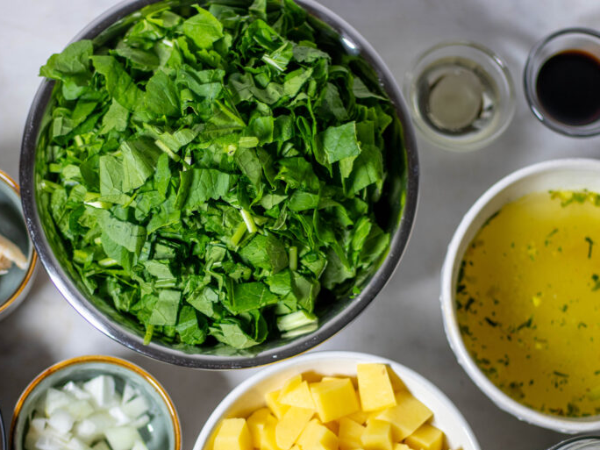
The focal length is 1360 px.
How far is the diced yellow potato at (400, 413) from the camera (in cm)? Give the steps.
Opposite edges: (427, 407), (393, 441)
True span ≈ 2.8 cm
Apparent span = √((427 - 393)² + (441 - 407)²) = 48 px
Depth = focal length × true span / apparent span = 1360 × 2.8 / 48 = 79.3 cm
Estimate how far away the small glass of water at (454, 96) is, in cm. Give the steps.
Opposite edges: (406, 92), (514, 92)
True span ≈ 6.9 cm
Apparent span = 514 - 406 = 108 px
Depth = focal length × true span / apparent span = 1360 × 6.9 / 108 = 86.9 cm
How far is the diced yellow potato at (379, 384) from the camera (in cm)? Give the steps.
Opposite edges: (376, 363), (376, 411)
True span ≈ 2.8 cm
Apparent span = 411 - 363 = 48 px
Depth = focal length × true span / apparent span = 1360 × 2.8 / 48 = 79.3 cm
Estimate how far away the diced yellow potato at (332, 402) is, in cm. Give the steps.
Opposite edges: (314, 404), (356, 391)
True span ≈ 2.5 cm
Apparent span = √((356 - 314)² + (404 - 391)²) = 44 px
Depth = focal length × true span / apparent span = 1360 × 2.5 / 44 = 77.3 cm
